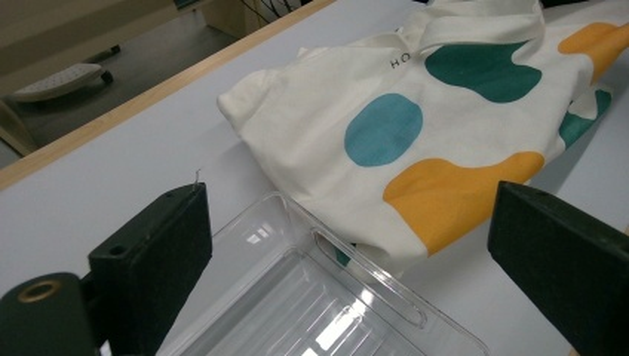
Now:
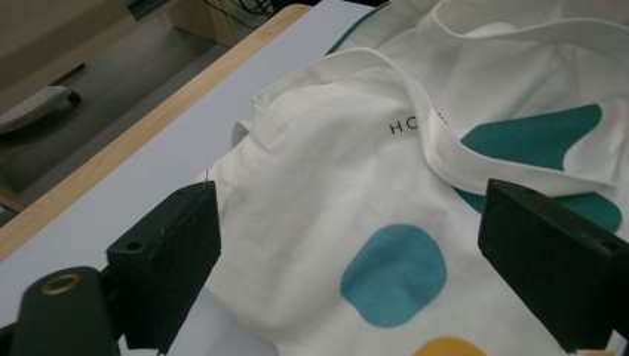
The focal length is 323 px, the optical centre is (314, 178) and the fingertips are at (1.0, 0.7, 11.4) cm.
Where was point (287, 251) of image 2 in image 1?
[309, 117]
